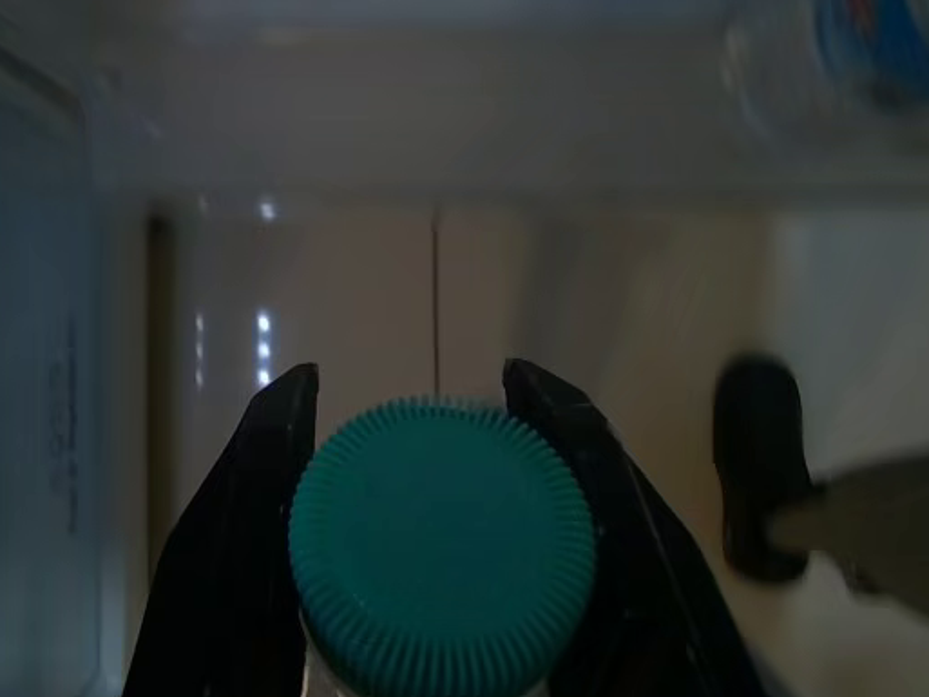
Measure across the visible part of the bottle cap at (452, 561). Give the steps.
True size ≈ 2.8 cm
Edge pixels: (292, 561), (594, 561)
Size in the image = 594 - 292 = 302 px
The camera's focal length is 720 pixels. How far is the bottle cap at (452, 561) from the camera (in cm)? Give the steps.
Distance = focal length × true size / size in the image = 720 × 2.8 / 302 = 6.7 cm
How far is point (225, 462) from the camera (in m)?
0.081
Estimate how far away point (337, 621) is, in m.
0.065
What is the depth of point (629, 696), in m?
0.067
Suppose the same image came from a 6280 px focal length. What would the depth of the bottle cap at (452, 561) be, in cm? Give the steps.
Distance = focal length × true size / size in the image = 6280 × 2.8 / 302 = 58.2 cm
